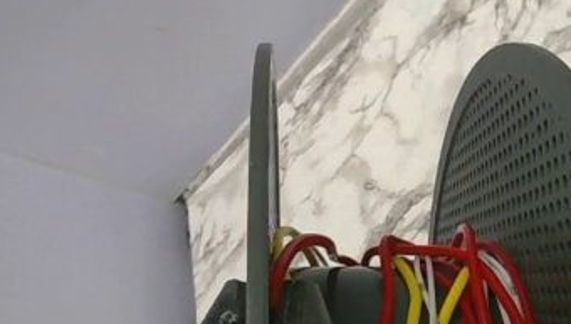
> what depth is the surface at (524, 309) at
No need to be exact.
About 16 centimetres.
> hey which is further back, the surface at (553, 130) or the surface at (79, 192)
The surface at (79, 192).
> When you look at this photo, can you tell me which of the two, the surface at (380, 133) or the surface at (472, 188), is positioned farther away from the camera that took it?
The surface at (380, 133).
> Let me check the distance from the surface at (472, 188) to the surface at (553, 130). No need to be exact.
About 5 centimetres.
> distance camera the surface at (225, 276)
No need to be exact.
About 68 centimetres.
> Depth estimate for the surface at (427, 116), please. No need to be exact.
About 52 centimetres.
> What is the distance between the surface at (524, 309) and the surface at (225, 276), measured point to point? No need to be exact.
About 54 centimetres.
